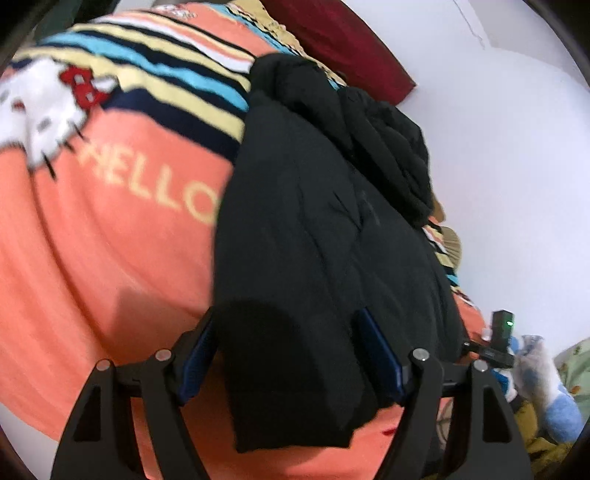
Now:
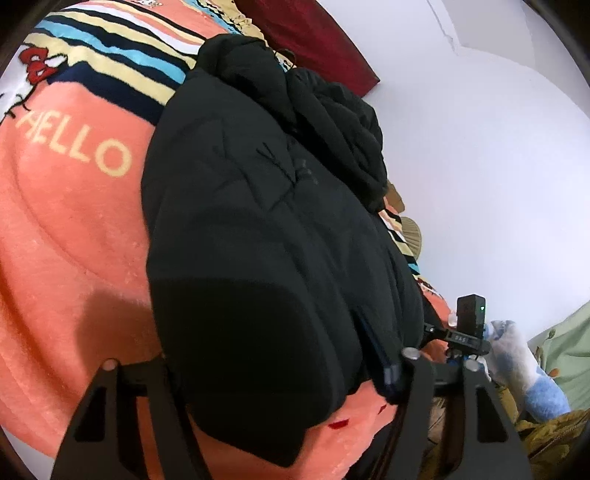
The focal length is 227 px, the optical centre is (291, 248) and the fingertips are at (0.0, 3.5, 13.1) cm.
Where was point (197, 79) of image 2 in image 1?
[264, 108]
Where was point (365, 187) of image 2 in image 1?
[415, 210]
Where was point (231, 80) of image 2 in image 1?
[292, 106]
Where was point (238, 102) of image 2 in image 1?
[307, 136]
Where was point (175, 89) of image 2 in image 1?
[242, 119]
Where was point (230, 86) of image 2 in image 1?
[293, 115]
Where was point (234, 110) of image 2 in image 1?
[308, 149]
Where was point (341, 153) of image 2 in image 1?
[395, 179]
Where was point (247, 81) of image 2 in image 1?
[307, 108]
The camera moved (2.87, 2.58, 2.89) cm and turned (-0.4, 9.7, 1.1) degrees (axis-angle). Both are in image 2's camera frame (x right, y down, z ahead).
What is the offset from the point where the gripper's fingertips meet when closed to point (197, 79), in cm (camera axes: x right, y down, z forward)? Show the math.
Same point in image 1: (264, 108)
Lens distortion: too large to triangulate
Depth ≈ 16.6 cm
Right of the camera ≈ -9.5 cm
Down from the camera ≈ -16.9 cm
From the fingertips = (right, down, depth) − fingertips = (-9.5, -16.9, 16.6) − (0.0, 3.5, 13.1) = (-9.5, -20.4, 3.5) cm
Would closing now pinch that exact spot? no
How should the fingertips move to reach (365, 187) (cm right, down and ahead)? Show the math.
Same point in image 1: (415, 210)
Lens distortion: large, but it mostly cancels out here
With the camera's turn undone = (415, 210) rotated by (0.4, -9.7, -1.1) degrees = (368, 209)
Parallax in y = 209 − 187 = 22 px
Pixels from centre = 209 − 248 = -39 px
Depth = (focal length × move down − pixels from centre × move ahead) ÷ parallax = (227 × 2.58 − (-39) × 2.89) ÷ 22 = (585.66 − (-112.71)) ÷ 22 = 698.37 ÷ 22 = 31.7 cm
Right of the camera ≈ 11.1 cm
Down from the camera ≈ -9.1 cm
From the fingertips = (right, down, depth) − fingertips = (11.1, -9.1, 31.7) − (0.0, 3.5, 13.1) = (11.1, -12.6, 18.6) cm
Would closing now pinch that exact spot? no
